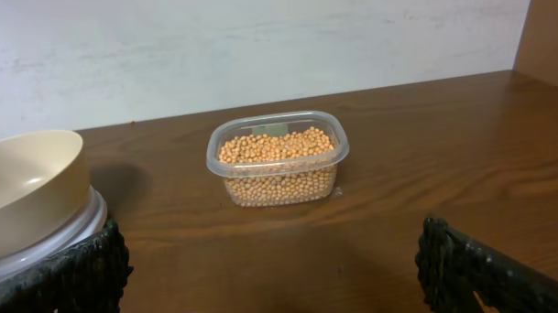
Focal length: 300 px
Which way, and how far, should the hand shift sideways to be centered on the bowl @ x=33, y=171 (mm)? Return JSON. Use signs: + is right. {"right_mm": -299}
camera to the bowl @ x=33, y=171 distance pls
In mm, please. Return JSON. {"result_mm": 373}
